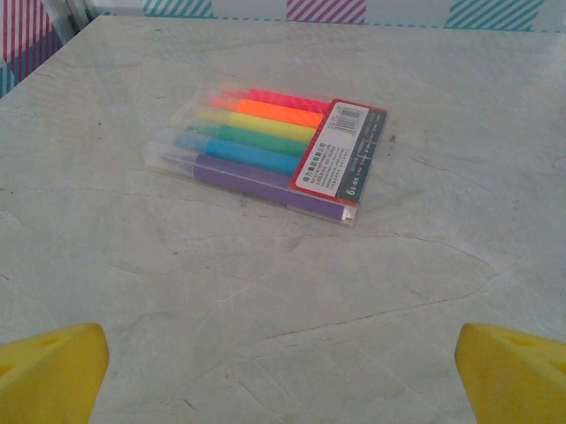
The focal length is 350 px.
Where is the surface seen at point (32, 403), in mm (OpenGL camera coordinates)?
(-48, -37, -67)

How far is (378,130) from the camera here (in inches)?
8.63

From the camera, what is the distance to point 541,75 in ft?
0.959

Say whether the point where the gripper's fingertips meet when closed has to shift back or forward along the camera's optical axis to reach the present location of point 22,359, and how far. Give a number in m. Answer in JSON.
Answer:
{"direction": "back", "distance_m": 0.022}

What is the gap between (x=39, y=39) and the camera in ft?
1.254

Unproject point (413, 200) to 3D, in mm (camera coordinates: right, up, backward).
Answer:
(79, 7, -202)

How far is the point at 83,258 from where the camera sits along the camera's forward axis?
7.09 inches

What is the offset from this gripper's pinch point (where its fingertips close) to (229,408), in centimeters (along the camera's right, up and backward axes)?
(-2.0, -4.1, -4.2)

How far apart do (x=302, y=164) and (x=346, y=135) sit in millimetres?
39

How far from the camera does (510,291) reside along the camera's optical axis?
164 millimetres

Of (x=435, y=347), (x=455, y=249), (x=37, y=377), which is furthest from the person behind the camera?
(x=455, y=249)

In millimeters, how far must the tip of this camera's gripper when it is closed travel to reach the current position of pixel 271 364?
59

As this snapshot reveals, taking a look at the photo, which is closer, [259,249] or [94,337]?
[94,337]

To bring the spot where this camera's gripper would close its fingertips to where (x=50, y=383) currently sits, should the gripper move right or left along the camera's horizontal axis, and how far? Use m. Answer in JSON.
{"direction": "left", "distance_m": 0.048}

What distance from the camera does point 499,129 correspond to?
0.245 meters

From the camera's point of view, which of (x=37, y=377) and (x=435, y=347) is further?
(x=435, y=347)

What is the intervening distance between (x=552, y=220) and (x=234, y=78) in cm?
24.7

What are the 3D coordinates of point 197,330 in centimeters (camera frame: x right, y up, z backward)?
(-3.6, -5.3, -15.5)

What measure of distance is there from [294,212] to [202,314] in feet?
0.247

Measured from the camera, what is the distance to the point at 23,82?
0.980 feet

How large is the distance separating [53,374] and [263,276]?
10.7cm

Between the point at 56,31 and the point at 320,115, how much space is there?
1.206 ft

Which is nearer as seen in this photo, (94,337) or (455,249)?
(94,337)

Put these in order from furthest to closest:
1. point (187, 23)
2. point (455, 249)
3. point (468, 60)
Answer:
point (187, 23) → point (468, 60) → point (455, 249)

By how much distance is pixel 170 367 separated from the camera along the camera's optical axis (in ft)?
0.475

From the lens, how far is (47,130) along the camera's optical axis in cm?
25.3

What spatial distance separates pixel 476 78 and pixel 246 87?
19.4 cm
